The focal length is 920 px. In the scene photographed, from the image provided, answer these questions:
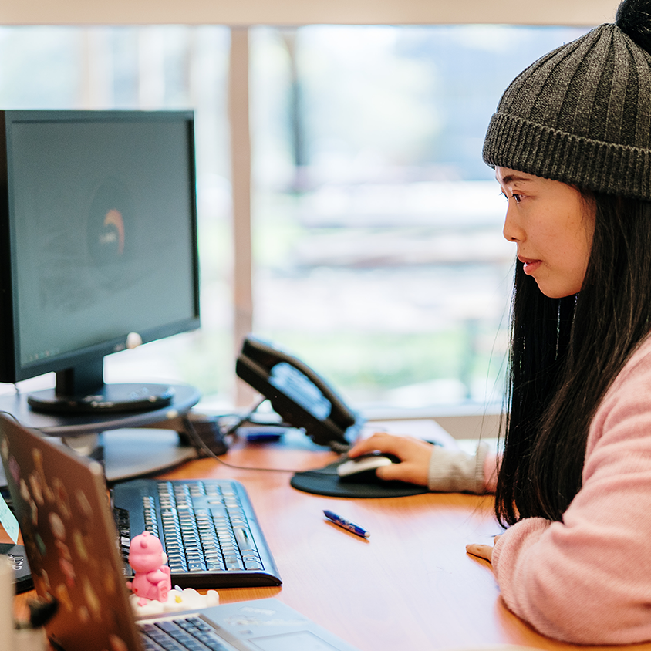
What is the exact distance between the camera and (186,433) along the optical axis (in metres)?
1.60

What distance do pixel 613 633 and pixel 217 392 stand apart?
130 centimetres

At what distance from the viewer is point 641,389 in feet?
2.98

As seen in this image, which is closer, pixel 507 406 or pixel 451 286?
pixel 507 406

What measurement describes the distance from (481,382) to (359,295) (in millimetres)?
372

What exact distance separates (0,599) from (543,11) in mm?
1630

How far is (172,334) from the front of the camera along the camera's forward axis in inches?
66.4

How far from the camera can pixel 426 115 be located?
6.60 feet

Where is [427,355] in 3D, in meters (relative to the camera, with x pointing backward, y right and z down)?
(-2.14, 0.24, 0.07)

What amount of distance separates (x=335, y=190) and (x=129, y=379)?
609 mm

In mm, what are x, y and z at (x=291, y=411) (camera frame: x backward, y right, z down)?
(-1645, -60, 153)

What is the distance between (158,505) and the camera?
1238 mm

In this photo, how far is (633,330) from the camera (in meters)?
1.04

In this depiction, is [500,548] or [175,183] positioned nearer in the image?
[500,548]

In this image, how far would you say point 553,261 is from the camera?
1.11m

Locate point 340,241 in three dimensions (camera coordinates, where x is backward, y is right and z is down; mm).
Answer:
(-2043, 33, -186)

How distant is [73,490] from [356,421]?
40.6 inches

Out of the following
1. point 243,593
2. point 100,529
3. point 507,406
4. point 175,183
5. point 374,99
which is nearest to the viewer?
point 100,529

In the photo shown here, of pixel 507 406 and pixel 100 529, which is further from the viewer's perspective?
pixel 507 406

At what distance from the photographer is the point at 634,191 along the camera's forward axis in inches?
40.9

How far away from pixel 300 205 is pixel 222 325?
0.31 meters

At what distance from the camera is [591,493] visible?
88cm

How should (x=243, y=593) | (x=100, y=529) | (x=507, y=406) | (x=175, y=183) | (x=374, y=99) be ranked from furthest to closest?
(x=374, y=99), (x=175, y=183), (x=507, y=406), (x=243, y=593), (x=100, y=529)
